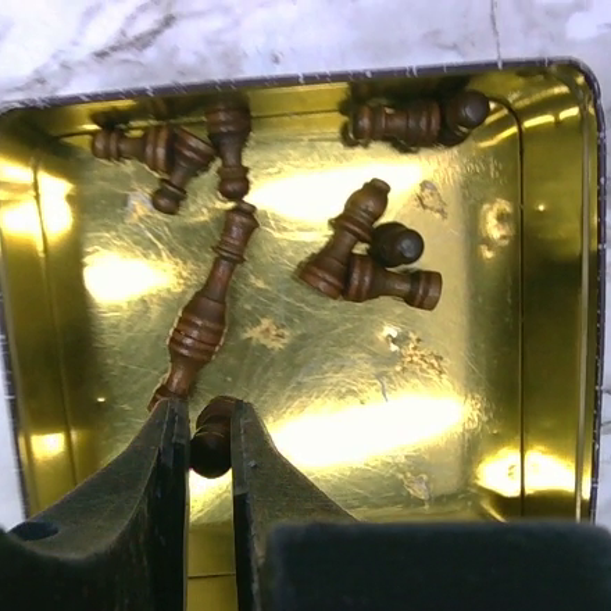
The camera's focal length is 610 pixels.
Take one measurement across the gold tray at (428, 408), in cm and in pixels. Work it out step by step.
Actual span ≈ 17.1 cm
Edge pixels: (0, 291), (600, 291)
Apparent span = 600 − 0 = 600 px
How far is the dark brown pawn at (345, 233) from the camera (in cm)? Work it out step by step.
Actual span ≈ 4.0 cm
Edge pixels: (317, 289), (374, 179)
Apparent span = √((374 − 317)² + (289 − 179)²) = 124 px
Depth = focal length × actual span ÷ apparent span = 610 × 4.0 ÷ 124 = 19.7 cm
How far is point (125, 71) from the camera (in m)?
0.21
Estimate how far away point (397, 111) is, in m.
0.19
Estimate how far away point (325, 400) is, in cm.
22.4
